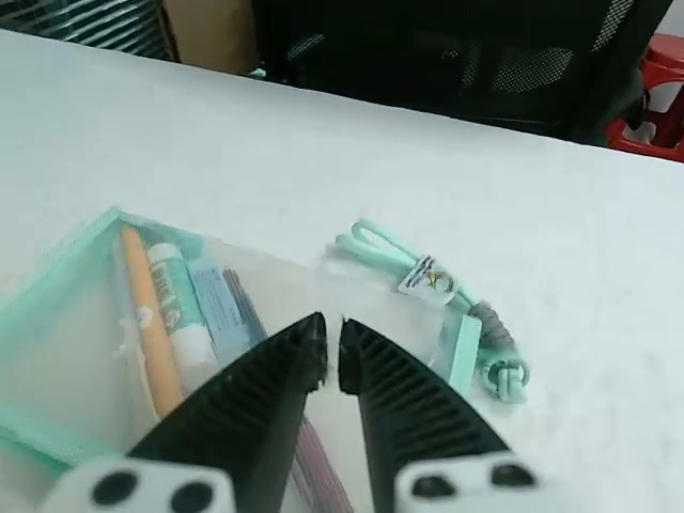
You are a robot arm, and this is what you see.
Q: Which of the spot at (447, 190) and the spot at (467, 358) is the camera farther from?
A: the spot at (447, 190)
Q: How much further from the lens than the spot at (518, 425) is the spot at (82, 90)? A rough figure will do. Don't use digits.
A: one hundred ninety millimetres
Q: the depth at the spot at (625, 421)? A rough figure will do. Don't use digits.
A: two hundred forty-six millimetres
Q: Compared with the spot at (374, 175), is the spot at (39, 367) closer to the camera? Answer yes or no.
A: yes
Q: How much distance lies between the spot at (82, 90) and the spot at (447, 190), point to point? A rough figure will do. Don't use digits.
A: three hundred thirty-one millimetres
